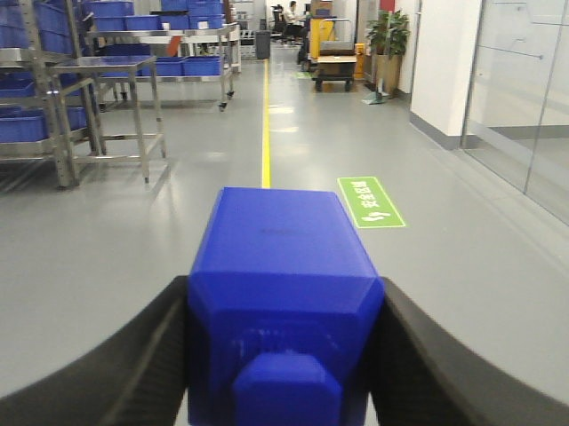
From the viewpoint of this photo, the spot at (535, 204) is 2.6 m away.
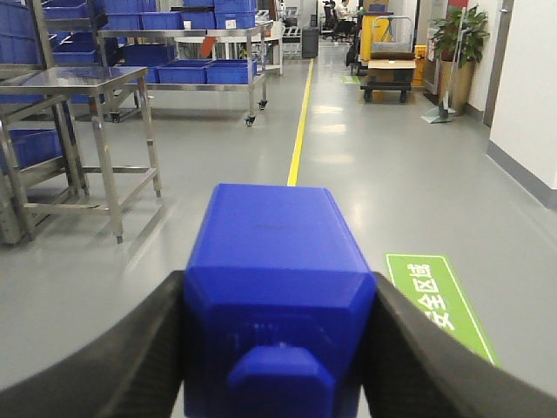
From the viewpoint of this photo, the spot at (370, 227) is 2.3 m away.
